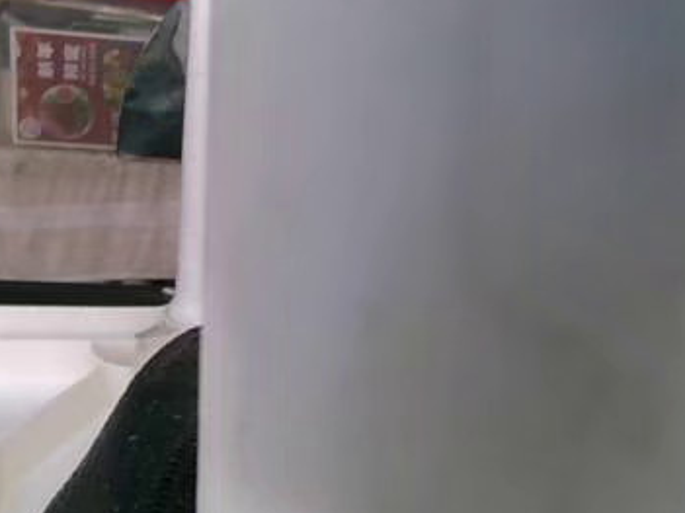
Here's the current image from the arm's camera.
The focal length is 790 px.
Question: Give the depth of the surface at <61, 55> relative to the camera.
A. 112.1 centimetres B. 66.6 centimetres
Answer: A. 112.1 centimetres

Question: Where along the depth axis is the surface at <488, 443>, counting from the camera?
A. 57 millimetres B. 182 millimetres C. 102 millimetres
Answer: A. 57 millimetres

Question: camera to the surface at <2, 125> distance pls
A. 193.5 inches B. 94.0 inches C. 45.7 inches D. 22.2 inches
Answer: C. 45.7 inches

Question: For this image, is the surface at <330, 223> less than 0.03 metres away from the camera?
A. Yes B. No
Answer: B. No

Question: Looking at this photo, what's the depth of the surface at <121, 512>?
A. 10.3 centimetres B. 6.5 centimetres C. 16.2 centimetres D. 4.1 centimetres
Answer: B. 6.5 centimetres

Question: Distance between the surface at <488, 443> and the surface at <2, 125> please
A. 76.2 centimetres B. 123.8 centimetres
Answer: B. 123.8 centimetres

